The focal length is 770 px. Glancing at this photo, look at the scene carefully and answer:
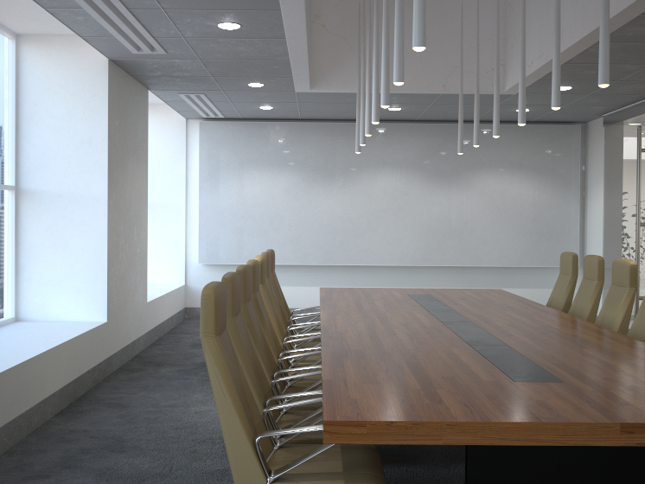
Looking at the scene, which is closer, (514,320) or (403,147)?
(514,320)

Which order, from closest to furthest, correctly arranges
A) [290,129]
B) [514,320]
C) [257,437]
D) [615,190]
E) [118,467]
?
[257,437]
[118,467]
[514,320]
[615,190]
[290,129]

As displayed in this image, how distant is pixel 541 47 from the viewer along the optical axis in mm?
8536

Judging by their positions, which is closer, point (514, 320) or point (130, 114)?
point (514, 320)

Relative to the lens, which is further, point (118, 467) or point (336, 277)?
point (336, 277)

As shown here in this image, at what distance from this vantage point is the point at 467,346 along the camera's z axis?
5.23 meters

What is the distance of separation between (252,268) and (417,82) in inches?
195

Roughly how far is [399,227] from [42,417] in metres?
7.91

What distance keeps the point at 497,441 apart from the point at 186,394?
4.91m

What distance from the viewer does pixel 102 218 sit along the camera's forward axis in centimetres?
846

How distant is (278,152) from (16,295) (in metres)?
5.83

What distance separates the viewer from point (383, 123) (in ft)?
43.4

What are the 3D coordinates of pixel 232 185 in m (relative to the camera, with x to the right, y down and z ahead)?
(-1.56, -0.98, 13.24)

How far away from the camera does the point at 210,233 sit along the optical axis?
13.3m

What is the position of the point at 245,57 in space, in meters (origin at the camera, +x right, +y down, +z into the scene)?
(-0.84, -2.00, 8.28)

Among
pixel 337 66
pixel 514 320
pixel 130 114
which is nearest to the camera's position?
pixel 514 320

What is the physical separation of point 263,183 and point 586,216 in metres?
5.65

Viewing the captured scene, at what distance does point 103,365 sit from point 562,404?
593 cm

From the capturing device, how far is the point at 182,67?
8.89 m

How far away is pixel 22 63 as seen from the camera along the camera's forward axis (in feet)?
27.6

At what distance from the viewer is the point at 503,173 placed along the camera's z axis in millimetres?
13262

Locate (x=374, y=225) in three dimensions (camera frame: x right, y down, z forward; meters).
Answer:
(0.91, -0.29, 13.27)

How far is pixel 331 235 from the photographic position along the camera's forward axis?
1327 cm
